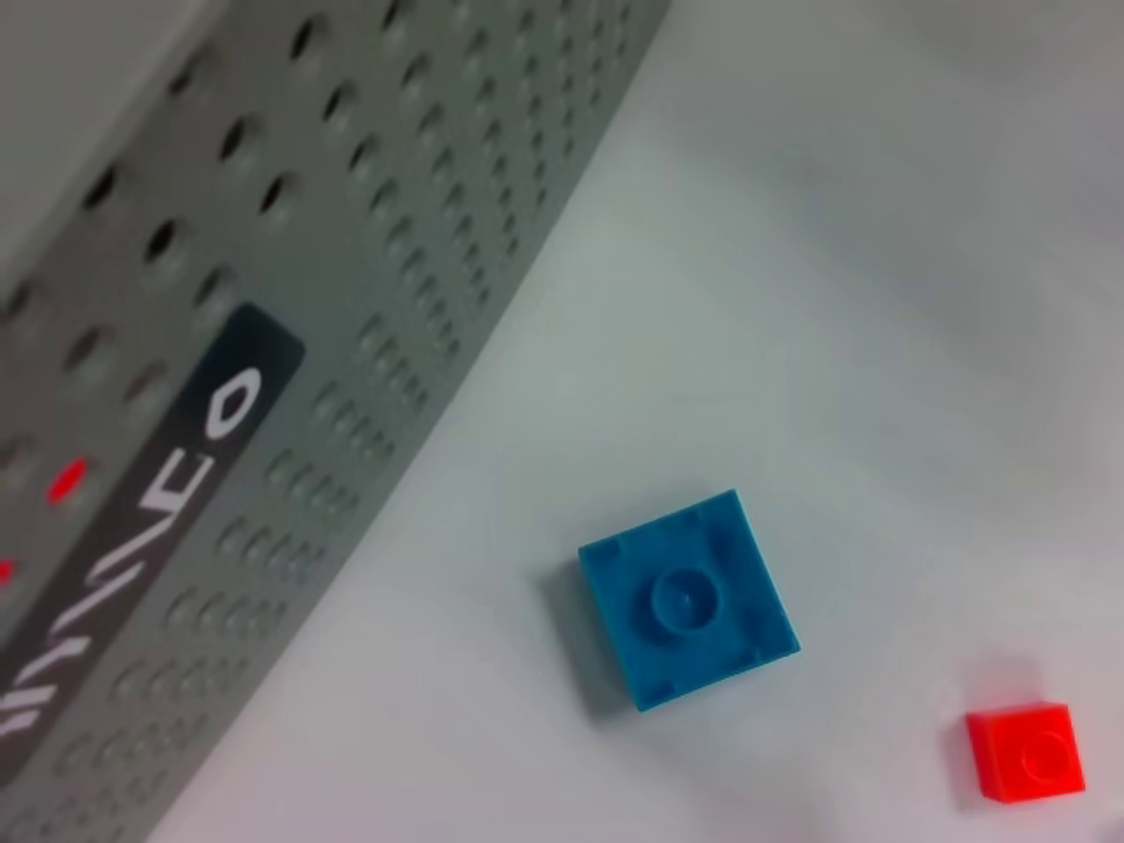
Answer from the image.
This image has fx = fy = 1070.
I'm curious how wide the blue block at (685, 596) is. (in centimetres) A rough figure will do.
about 3 centimetres
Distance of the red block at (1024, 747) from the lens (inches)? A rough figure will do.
about 8 inches
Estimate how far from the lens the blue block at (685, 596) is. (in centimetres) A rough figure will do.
about 20 centimetres
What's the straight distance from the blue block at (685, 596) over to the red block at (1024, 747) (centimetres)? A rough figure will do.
about 7 centimetres
